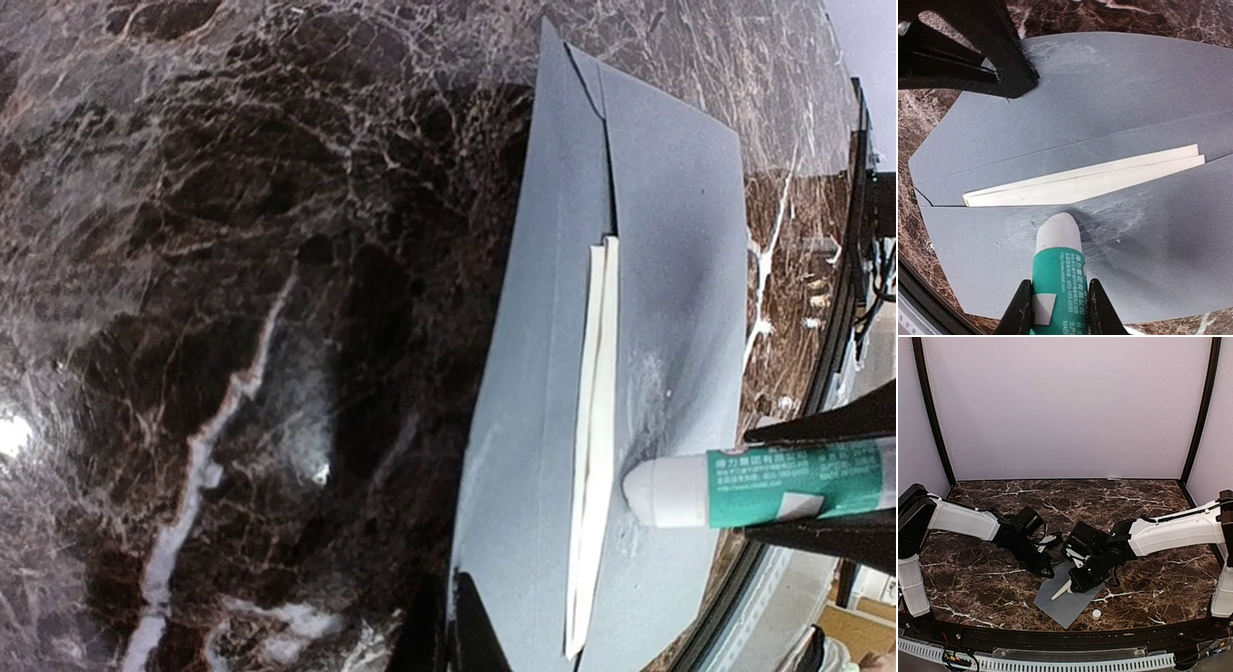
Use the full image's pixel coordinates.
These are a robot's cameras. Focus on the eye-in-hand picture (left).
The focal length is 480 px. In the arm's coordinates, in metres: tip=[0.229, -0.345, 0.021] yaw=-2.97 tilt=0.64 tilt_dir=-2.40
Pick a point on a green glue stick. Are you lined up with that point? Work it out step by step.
Green glue stick: pixel (764, 483)
Spot straight below the gripper: (430, 579)
Gap right in the picture ≈ 0.078 m
Gap up in the picture ≈ 0.014 m
Picture right, in the arm's axes = (cos(yaw), sin(yaw)) = (cos(-2.97), sin(-2.97)) = (-0.985, -0.171)
Picture up, in the arm's axes = (-sin(yaw), cos(yaw)) = (0.171, -0.985)
Move = gap right × picture right + gap up × picture up = 0.078 × (-0.985, -0.171) + 0.014 × (0.171, -0.985) = (-0.074, -0.027) m
Goal = tip + move = (0.229, -0.345) + (-0.074, -0.027) = (0.155, -0.372) m
Length of the move = √((-0.074)² + (-0.027)²) = 0.079 m
Lined up (within 0.02 m)? 0.079 ≥ 0.02, so no
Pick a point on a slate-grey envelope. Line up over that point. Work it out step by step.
Slate-grey envelope: pixel (673, 238)
Spot straight below the gripper: (430, 579)
Gap right in the picture ≈ 0.084 m
Gap up in the picture ≈ 0.079 m
Picture right, in the arm's axes = (cos(yaw), sin(yaw)) = (cos(-2.97), sin(-2.97)) = (-0.985, -0.171)
Picture up, in the arm's axes = (-sin(yaw), cos(yaw)) = (0.171, -0.985)
Move = gap right × picture right + gap up × picture up = 0.084 × (-0.985, -0.171) + 0.079 × (0.171, -0.985) = (-0.069, -0.092) m
Goal = tip + move = (0.229, -0.345) + (-0.069, -0.092) = (0.160, -0.437) m
Length of the move = √((-0.069)² + (-0.092)²) = 0.115 m
Lined up to begin with (within 0.02 m)? 0.115 ≥ 0.02, so no
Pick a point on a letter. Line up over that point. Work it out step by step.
Letter: pixel (679, 308)
Spot straight below the gripper: (430, 579)
Gap right in the picture ≈ 0.088 m
Gap up in the picture ≈ 0.058 m
Picture right, in the arm's axes = (cos(yaw), sin(yaw)) = (cos(-2.97), sin(-2.97)) = (-0.985, -0.171)
Picture up, in the arm's axes = (-sin(yaw), cos(yaw)) = (0.171, -0.985)
Move = gap right × picture right + gap up × picture up = 0.088 × (-0.985, -0.171) + 0.058 × (0.171, -0.985) = (-0.077, -0.072) m
Goal = tip + move = (0.229, -0.345) + (-0.077, -0.072) = (0.152, -0.417) m
Length of the move = √((-0.077)² + (-0.072)²) = 0.105 m
Lined up to begin with (within 0.02 m)? 0.105 ≥ 0.02, so no
